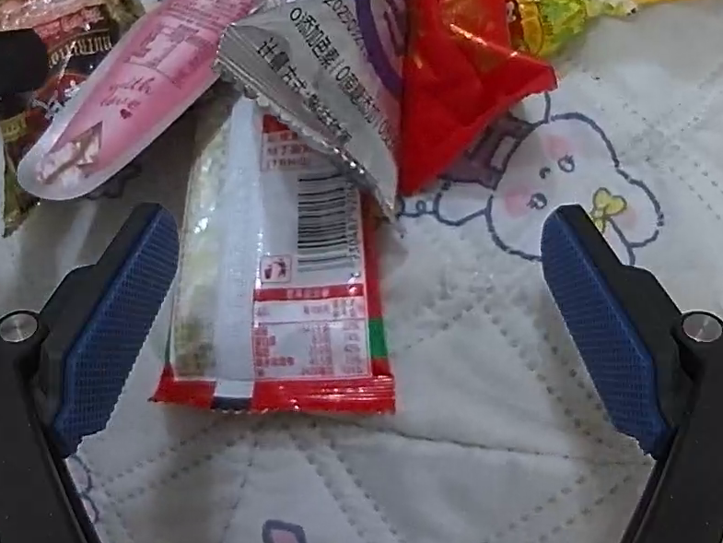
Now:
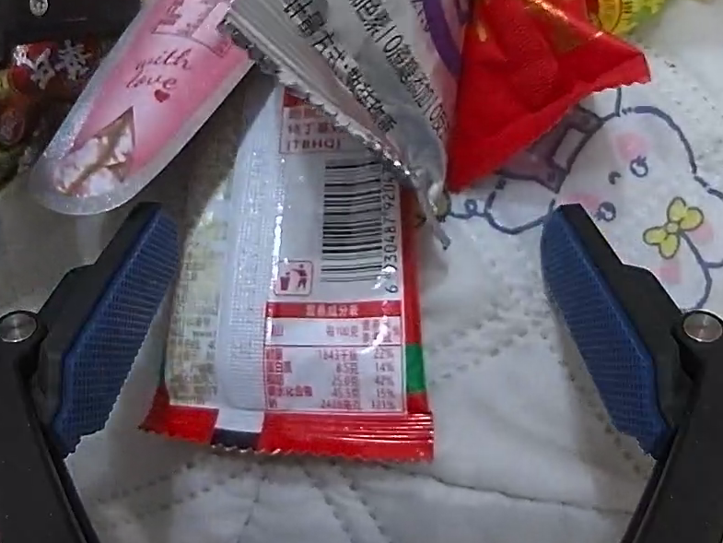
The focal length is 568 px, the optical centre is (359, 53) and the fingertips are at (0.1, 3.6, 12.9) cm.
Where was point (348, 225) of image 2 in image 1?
[318, 225]
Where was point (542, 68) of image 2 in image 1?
[469, 87]
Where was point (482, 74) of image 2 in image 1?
[421, 95]
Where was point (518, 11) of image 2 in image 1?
[446, 41]
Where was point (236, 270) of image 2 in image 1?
[227, 265]
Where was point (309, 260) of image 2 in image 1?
[287, 254]
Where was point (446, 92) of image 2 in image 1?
[390, 111]
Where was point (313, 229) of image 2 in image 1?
[290, 229]
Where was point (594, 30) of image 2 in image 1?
[513, 52]
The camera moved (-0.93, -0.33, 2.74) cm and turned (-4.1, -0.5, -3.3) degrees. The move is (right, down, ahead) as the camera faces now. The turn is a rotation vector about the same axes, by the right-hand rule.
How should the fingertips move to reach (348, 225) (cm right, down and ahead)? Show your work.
Match in image 1: (318, 225)
Lens distortion: small
Corrected for the turn = (318, 225) rotated by (4.1, 0.5, 3.3) degrees = (315, 179)
Disparity in y = 179 - 225 = -46 px
Pixels from centre = 179 - 53 = 126 px
Depth = (focal length · move down - pixels from centre · move ahead) / disparity = (568 · (-0.33) - 126 · 2.74) / (-46) = (-187.44 - 345.24) / (-46) = -532.68 / (-46) = 11.6 cm
Right of the camera = (x - centre x) · depth / focal length = (348 - 359) · 11.6 / 568 = -0.2 cm
Down from the camera = (y - centre y) · depth / focal length = (225 - 53) · 11.6 / 568 = 3.5 cm
Offset = (right, down, depth) - fingertips = (-0.2, 3.5, 11.6) - (0.1, 3.6, 12.9) = (-0.3, -0.1, -1.3) cm
Between the fingers? yes
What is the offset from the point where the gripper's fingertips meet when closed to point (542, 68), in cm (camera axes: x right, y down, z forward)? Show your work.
Match in image 1: (469, 87)
Lens distortion: small
Corrected for the turn = (469, 87) rotated by (4.1, 0.5, 3.3) degrees = (473, 53)
Disparity in x = 473 - 542 = -69 px
Pixels from centre = 473 - 359 = 114 px
Depth = (focal length · move right - pixels from centre · move ahead) / disparity = (568 · (-0.93) - 114 · 2.74) / (-69) = (-528.24 - 312.36) / (-69) = -840.6 / (-69) = 12.2 cm
Right of the camera ≈ 4.1 cm
Down from the camera ≈ 0.3 cm
Offset = (right, down, depth) - fingertips = (4.1, 0.3, 12.2) - (0.1, 3.6, 12.9) = (4.0, -3.3, -0.7) cm
Between the fingers? no
